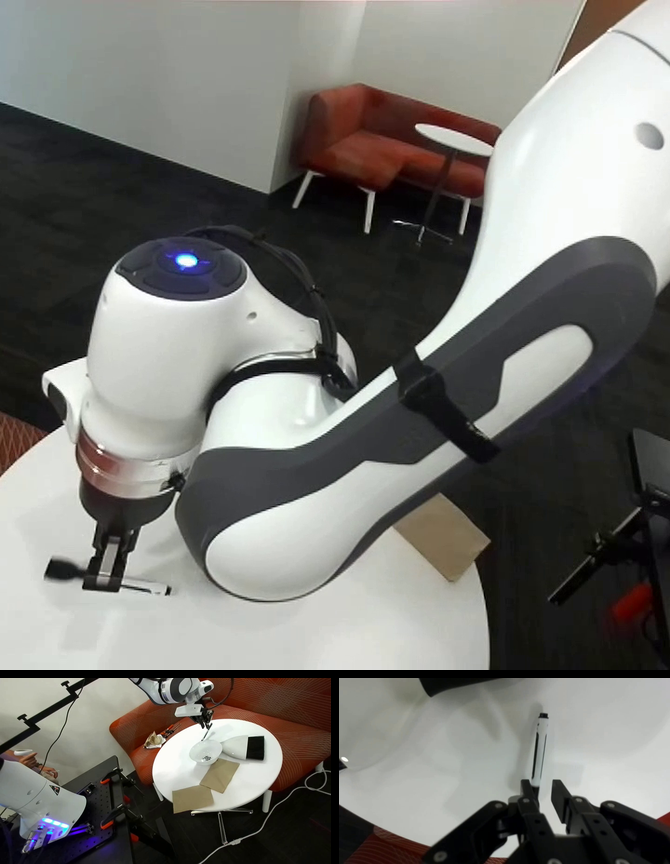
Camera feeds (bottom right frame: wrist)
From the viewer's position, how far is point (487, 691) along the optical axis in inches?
7.42

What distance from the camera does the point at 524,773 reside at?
23.5cm

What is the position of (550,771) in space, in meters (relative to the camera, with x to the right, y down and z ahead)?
(0.054, -0.001, 0.232)

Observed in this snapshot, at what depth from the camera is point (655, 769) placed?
226mm

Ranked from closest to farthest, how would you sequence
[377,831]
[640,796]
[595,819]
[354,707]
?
1. [595,819]
2. [354,707]
3. [640,796]
4. [377,831]

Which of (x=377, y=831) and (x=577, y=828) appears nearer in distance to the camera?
(x=577, y=828)

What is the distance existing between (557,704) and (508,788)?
0.384 feet

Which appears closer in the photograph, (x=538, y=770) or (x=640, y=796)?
(x=538, y=770)

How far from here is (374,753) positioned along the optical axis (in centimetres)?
20.9

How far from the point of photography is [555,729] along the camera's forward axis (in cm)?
20.6

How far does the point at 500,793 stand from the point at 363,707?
0.173 meters

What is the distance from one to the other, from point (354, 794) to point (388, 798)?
0.155 ft

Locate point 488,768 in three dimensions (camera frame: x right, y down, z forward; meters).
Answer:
(-0.022, -0.004, 0.234)

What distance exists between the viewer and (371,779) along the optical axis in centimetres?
24.5

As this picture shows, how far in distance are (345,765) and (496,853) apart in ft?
0.818

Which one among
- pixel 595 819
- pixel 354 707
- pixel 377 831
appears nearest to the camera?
pixel 595 819

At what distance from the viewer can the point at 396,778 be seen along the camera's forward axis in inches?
9.63

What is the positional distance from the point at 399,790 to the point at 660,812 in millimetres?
352

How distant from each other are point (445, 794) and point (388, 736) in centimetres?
9.8

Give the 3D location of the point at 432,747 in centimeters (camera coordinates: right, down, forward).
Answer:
(-8.7, -2.8, 22.2)

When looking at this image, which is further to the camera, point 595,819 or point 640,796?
point 640,796

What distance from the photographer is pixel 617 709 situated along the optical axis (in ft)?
0.632

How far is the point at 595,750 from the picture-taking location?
0.216 m
